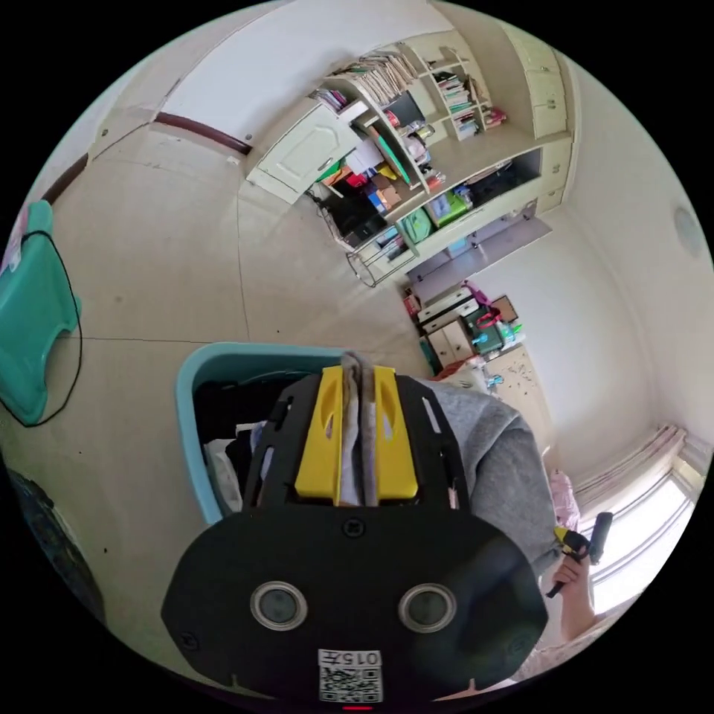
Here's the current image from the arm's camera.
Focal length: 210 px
Is the spot at pixel (426, 181) or is the spot at pixel (546, 366) the farther one from the camera? -> The spot at pixel (546, 366)
Estimate the camera's range to the spot at pixel (484, 280). Give it in feet. No need to be exact. -> ~9 feet
For the log: distance between the spot at pixel (484, 280) and the spot at pixel (546, 366) in feet? No need to be exact. -> ~5 feet
closer one? the spot at pixel (527, 386) / the spot at pixel (468, 189) -> The spot at pixel (468, 189)
how far the spot at pixel (468, 189) from the spot at pixel (426, 181)
Give it in feet. No need to be exact. -> ~2 feet
Please tell me the depth of the spot at pixel (490, 360) as seen from the camera. Give it in feet. No need to be exact. -> ~9 feet
Quick one: depth of the spot at pixel (438, 333) in feet? No need to be exact. -> ~9 feet
